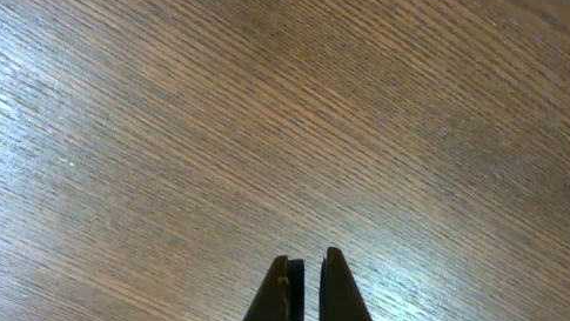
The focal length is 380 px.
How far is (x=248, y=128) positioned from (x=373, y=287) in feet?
0.270

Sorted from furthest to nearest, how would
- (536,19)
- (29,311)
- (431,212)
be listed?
(29,311) > (431,212) > (536,19)

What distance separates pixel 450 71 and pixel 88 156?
5.25 inches

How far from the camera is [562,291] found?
15.3 centimetres

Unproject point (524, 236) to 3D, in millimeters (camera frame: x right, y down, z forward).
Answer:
(93, 30, 146)

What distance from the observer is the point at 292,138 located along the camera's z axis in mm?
137

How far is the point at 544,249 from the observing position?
14.7cm

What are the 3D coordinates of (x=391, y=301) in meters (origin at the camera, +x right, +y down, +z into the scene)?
(0.044, 0.058, 0.159)

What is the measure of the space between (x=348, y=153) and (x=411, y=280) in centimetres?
6.1

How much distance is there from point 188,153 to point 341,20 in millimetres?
71

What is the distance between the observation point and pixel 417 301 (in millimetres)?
158

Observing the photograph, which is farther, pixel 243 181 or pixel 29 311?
pixel 29 311

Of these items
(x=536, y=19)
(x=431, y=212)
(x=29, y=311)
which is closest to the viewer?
(x=536, y=19)

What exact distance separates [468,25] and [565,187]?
72 mm

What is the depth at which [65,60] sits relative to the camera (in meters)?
0.131

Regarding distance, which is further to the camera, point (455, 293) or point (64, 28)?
point (455, 293)

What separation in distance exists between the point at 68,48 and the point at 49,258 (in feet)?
0.282

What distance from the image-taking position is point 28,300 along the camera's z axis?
0.168 meters

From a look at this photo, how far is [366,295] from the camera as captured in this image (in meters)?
0.158

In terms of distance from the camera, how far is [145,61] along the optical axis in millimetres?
130

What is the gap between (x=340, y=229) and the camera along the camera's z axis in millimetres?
148

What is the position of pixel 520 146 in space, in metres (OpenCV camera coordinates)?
(0.085, -0.005, 0.134)

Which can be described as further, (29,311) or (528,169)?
(29,311)
